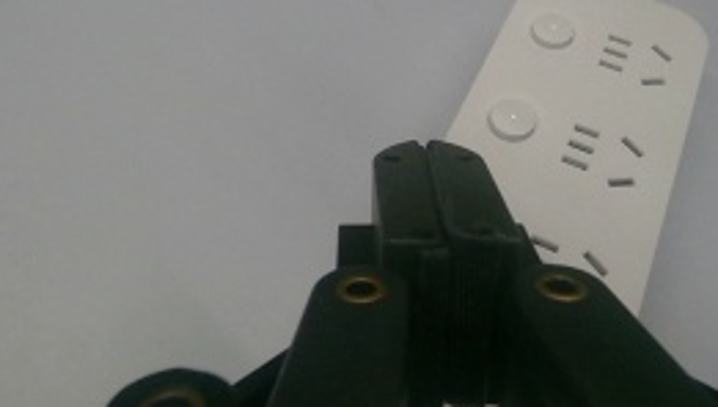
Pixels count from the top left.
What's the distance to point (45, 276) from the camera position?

About 7.7in

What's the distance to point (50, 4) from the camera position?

About 9.9in

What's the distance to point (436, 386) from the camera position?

About 3.2in

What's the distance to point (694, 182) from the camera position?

About 8.2in

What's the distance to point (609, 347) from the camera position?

About 2.5in

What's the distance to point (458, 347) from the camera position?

About 3.2in

